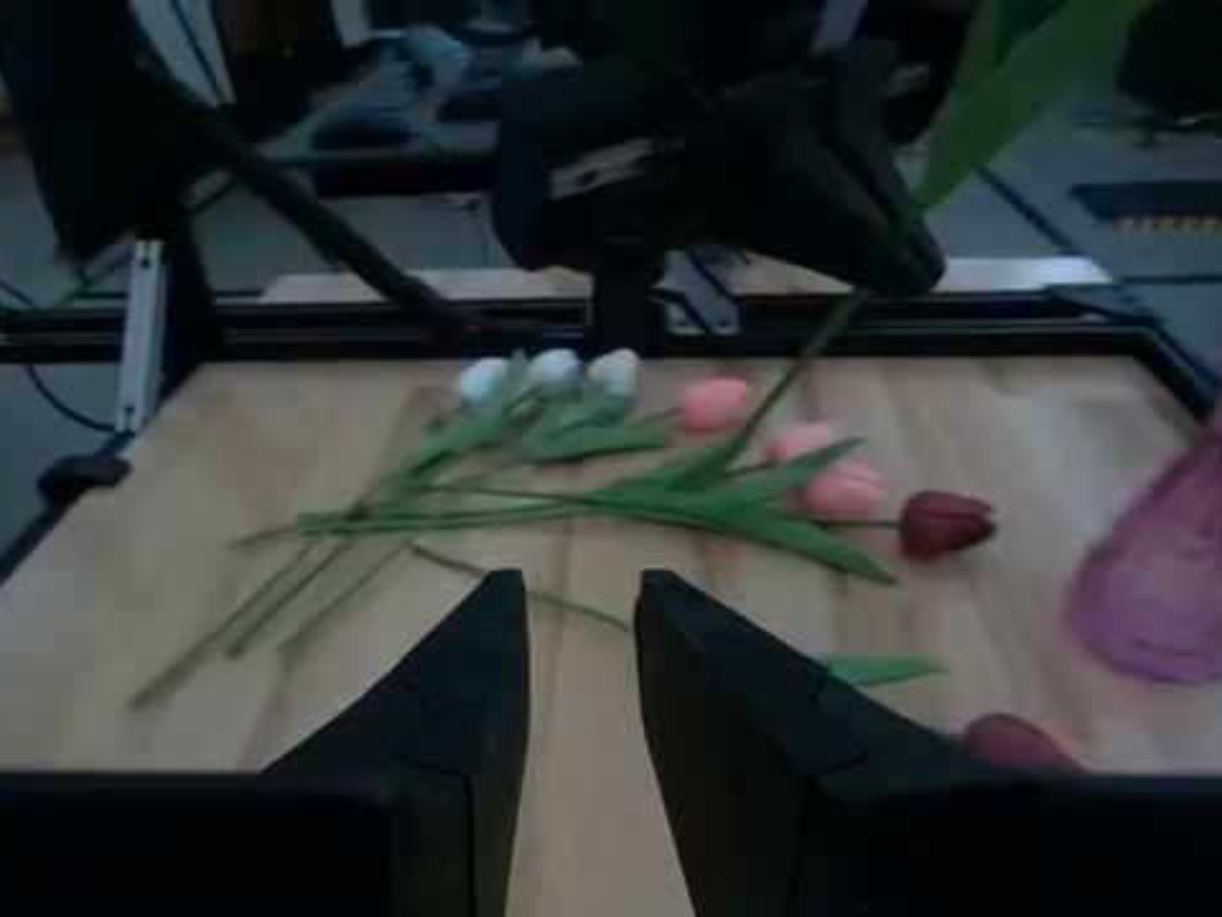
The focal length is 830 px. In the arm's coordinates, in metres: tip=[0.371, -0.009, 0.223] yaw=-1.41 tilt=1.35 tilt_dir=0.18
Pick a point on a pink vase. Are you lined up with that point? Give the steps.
Pink vase: at (1172, 587)
Going straight down, the gripper lands: below the image
Gap right in the image ≈ 0.254 m
Gap up in the image ≈ 0.182 m
Image right, in the arm's axes = (cos(yaw), sin(yaw)) = (cos(-1.41), sin(-1.41)) = (0.160, -0.987)
Image up, in the arm's axes = (-sin(yaw), cos(yaw)) = (0.987, 0.160)
Move = gap right × image right + gap up × image up = 0.254 × (0.160, -0.987) + 0.182 × (0.987, 0.160) = (0.220, -0.222) m
New position = tip + move = (0.371, -0.009) + (0.220, -0.222) = (0.591, -0.231) m
Length of the move = √(0.220² + (-0.222)²) = 0.313 m
Lined up (within 0.02 m)? 0.313 ≥ 0.02, so no
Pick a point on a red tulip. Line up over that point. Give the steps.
Red tulip: at (945, 523)
Going straight down, the gripper lands: below the image
Gap right in the image ≈ 0.196 m
Gap up in the image ≈ 0.258 m
Image right, in the arm's axes = (cos(yaw), sin(yaw)) = (cos(-1.41), sin(-1.41)) = (0.160, -0.987)
Image up, in the arm's axes = (-sin(yaw), cos(yaw)) = (0.987, 0.160)
Move = gap right × image right + gap up × image up = 0.196 × (0.160, -0.987) + 0.258 × (0.987, 0.160) = (0.286, -0.152) m
New position = tip + move = (0.371, -0.009) + (0.286, -0.152) = (0.657, -0.161) m
Length of the move = √(0.286² + (-0.152)²) = 0.324 m
Already lined up (within 0.02 m)? 0.324 ≥ 0.02, so no
